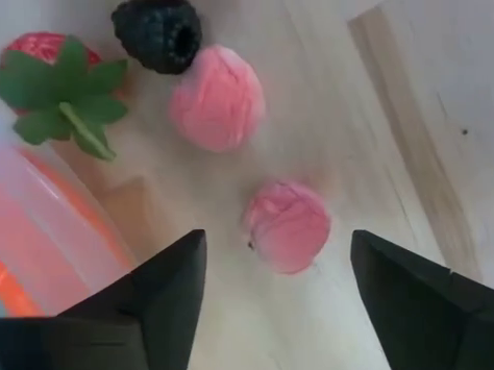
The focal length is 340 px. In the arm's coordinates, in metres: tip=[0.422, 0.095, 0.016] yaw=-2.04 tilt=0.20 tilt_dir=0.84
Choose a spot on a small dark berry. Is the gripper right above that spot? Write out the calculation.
Small dark berry: pixel (156, 24)
Where the gripper would land: (289, 244)
Error right in the picture ≈ -0.040 m
Error up in the picture ≈ 0.066 m
Picture right, in the arm's axes = (cos(yaw), sin(yaw)) = (cos(-2.04), sin(-2.04)) = (-0.452, -0.892)
Picture up, in the arm's axes = (-sin(yaw), cos(yaw)) = (0.892, -0.452)
Move = error right · picture right + error up · picture up = -0.040 · (-0.452, -0.892) + 0.066 · (0.892, -0.452) = (0.077, 0.006) m
Goal = tip + move = (0.422, 0.095) + (0.077, 0.006) = (0.499, 0.101) m
Length of the move = √(0.077² + 0.006²) = 0.077 m
Lined up (within 0.02 m)? 0.077 ≥ 0.02, so no
